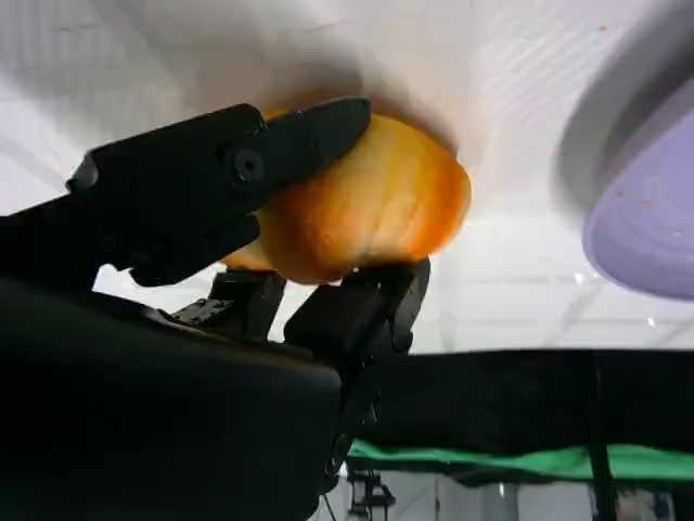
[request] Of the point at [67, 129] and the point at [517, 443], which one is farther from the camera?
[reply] The point at [517, 443] lies farther out.
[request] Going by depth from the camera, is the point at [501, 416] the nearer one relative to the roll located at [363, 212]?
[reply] no
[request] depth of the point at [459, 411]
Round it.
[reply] 66 cm from the camera.
